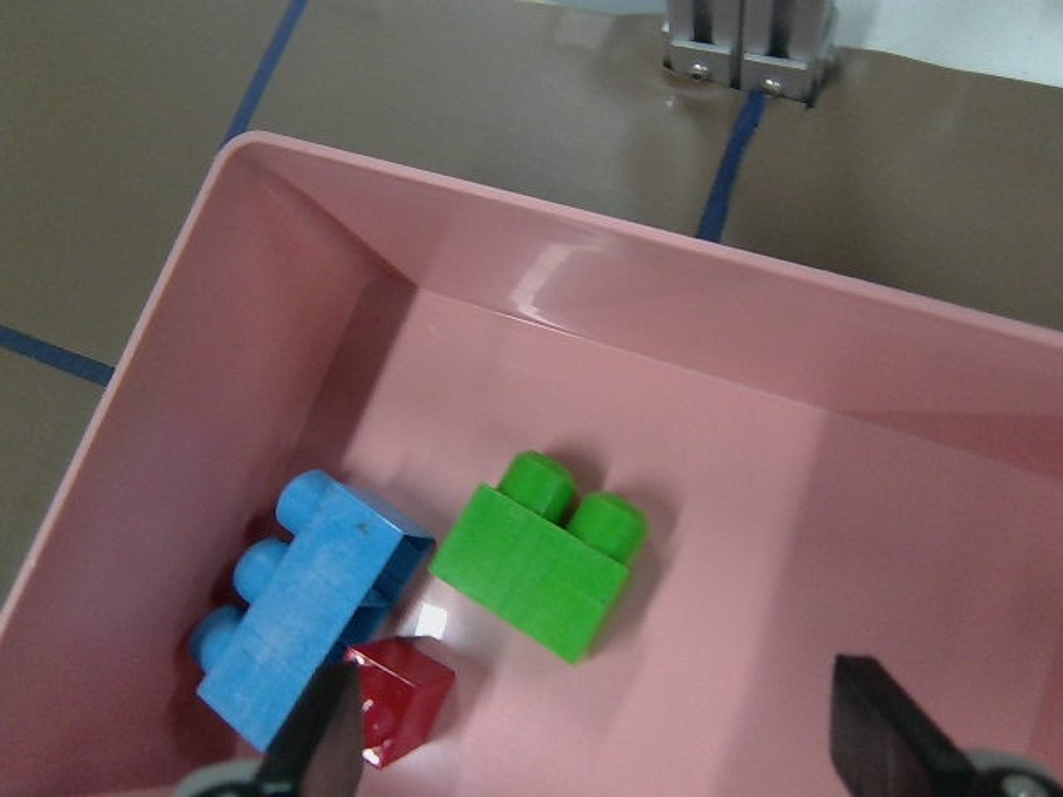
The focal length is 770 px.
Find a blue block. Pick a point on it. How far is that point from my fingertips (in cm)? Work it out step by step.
Where the fingertips would meet: at (591, 676), depth ≈ 16.0 cm
Blue block: at (323, 590), depth ≈ 29.0 cm
Ahead = object depth − fingertip depth = 29.0 − 16.0 = 13.0 cm
Right of the fingertips ≈ -9.1 cm
Down from the fingertips ≈ 1.4 cm
Total distance = √(ahead² + right² + down²) = √(13.0² + (-9.1)² + 1.4²) = 15.9 cm
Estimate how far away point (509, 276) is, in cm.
29.4
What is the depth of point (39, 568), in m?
0.24
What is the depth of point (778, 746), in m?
0.27
